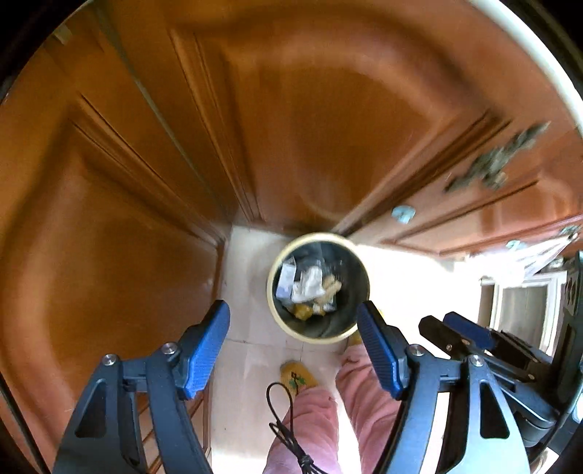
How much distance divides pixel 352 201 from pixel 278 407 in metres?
0.680

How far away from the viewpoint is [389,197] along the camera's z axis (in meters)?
0.310

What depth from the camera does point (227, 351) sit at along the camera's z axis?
2.091ft

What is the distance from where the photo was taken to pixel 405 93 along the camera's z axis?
126mm

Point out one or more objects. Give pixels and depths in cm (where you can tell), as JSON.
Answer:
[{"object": "white-and-purple carton", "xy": [285, 280], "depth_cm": 54.3}, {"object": "black cable", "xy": [288, 419]}]

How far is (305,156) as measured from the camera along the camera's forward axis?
0.865ft

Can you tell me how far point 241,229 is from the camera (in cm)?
68.9

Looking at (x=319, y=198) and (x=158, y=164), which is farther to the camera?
(x=319, y=198)

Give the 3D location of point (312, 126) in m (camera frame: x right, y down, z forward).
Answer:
(0.022, -0.120, 0.203)

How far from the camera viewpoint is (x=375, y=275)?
694 mm

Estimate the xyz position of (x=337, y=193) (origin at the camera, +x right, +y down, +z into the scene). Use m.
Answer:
(0.075, -0.085, 0.347)

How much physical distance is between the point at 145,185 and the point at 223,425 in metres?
0.816

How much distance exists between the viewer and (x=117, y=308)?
0.546 ft

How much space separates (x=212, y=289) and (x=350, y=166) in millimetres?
447

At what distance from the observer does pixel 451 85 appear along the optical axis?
97 millimetres

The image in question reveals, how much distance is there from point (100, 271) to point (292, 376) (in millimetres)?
608

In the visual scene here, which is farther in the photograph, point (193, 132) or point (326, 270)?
point (326, 270)

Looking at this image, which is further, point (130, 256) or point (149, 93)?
point (130, 256)
